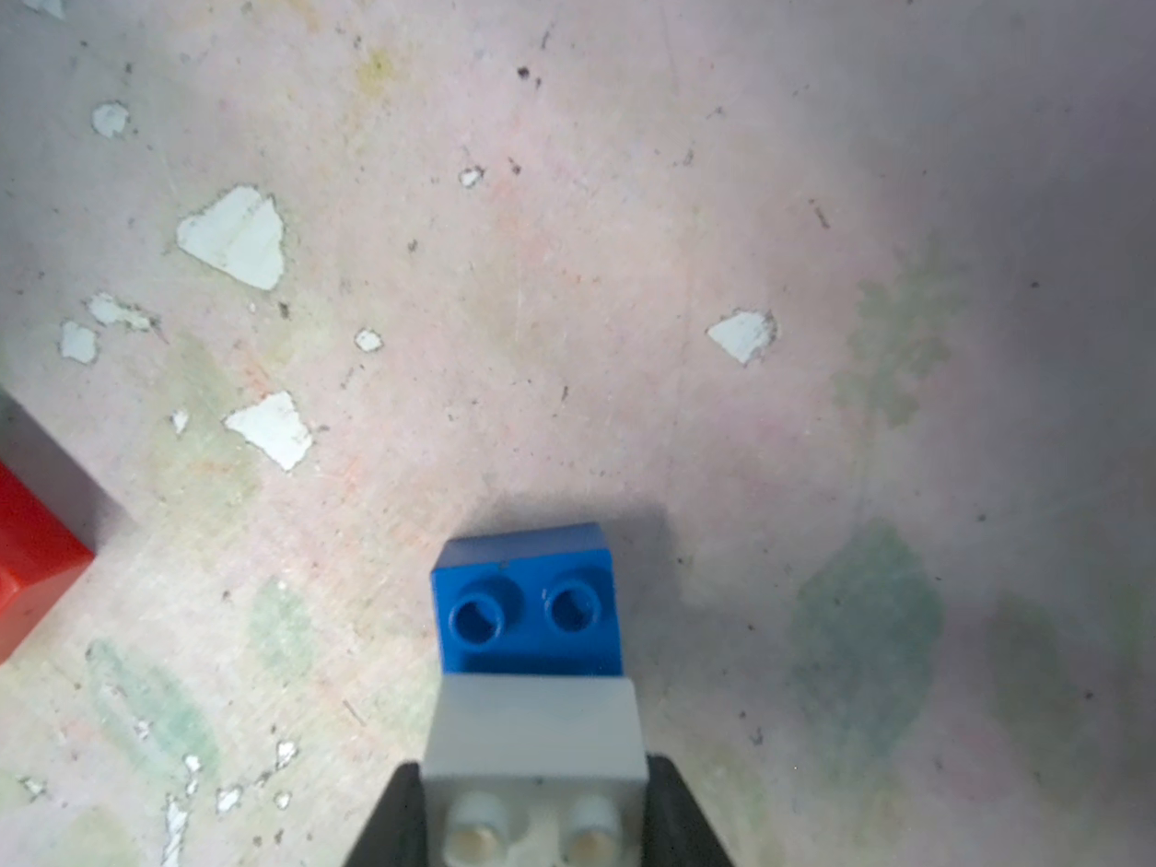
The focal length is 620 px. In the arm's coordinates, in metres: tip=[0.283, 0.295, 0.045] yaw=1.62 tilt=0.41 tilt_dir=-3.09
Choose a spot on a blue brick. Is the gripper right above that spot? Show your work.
Blue brick: pixel (524, 589)
Spot straight below the gripper: (518, 781)
Gap right in the picture ≈ 0.001 m
Gap up in the picture ≈ 0.025 m
Picture right, in the arm's axes = (cos(yaw), sin(yaw)) = (cos(1.62), sin(1.62)) = (-0.049, 0.999)
Picture up, in the arm's axes = (-sin(yaw), cos(yaw)) = (-0.999, -0.049)
Move = gap right × picture right + gap up × picture up = 0.001 × (-0.049, 0.999) + 0.025 × (-0.999, -0.049) = (-0.025, 0.000) m
Target = tip + move = (0.283, 0.295) + (-0.025, 0.000) = (0.258, 0.295) m
Length of the move = √((-0.025)² + 0.000²) = 0.025 m
Lined up (within 0.02 m)? 0.025 ≥ 0.02, so no
